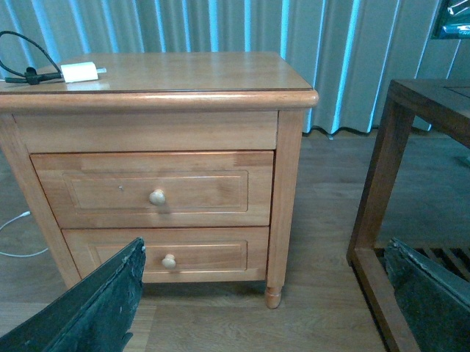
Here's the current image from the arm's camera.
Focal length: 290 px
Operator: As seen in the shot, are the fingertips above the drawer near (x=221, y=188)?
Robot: no
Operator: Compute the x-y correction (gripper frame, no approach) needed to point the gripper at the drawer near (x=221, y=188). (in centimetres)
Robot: left by 3.2 cm; down by 18.3 cm
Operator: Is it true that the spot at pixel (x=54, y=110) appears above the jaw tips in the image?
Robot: yes
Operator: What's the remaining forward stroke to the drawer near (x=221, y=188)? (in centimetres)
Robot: ~33.1 cm
